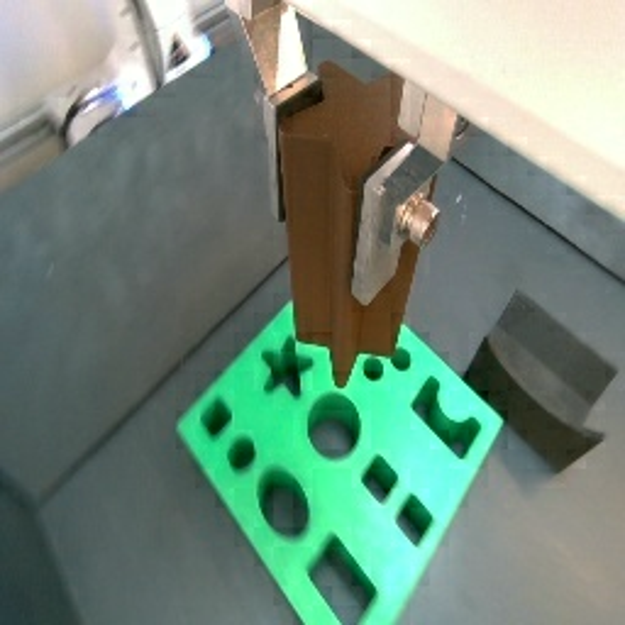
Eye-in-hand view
* **camera depth of pixel 384,145:** 0.130 m.
* **pixel 399,382 depth value:** 0.392 m.
* **the green block seen at 330,465 depth from viewpoint:** 0.357 m.
* **spatial distance the green block seen at 330,465 to pixel 181,562:** 0.161 m.
* **pixel 399,382–pixel 384,145 distance:** 0.288 m.
